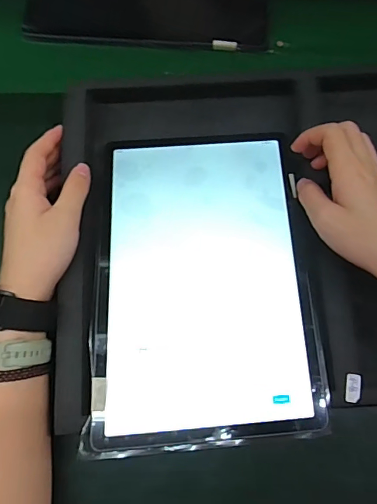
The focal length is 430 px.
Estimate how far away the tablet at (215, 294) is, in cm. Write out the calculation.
Endpoints: (198, 143), (198, 442)
Physical size ≈ 24.1 cm
Apparent size = 442 − 143 = 299 px
Distance = focal length × physical size / apparent size = 430 × 24.1 / 299 = 34.7 cm
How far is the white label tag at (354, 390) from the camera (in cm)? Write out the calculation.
Endpoints: (354, 373), (352, 404)
Physical size ≈ 2.3 cm
Apparent size = √((354 − 352)² + (404 − 373)²) = 31 px
Distance = focal length × physical size / apparent size = 430 × 2.3 / 31 = 31.9 cm
